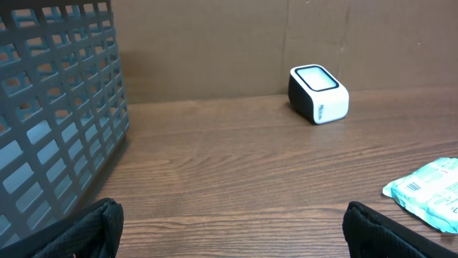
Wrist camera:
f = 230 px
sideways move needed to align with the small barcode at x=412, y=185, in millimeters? 235 mm to the right.
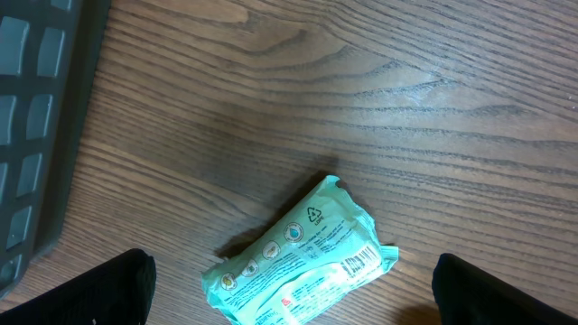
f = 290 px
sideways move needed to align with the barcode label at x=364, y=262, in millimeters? 50 mm to the right.
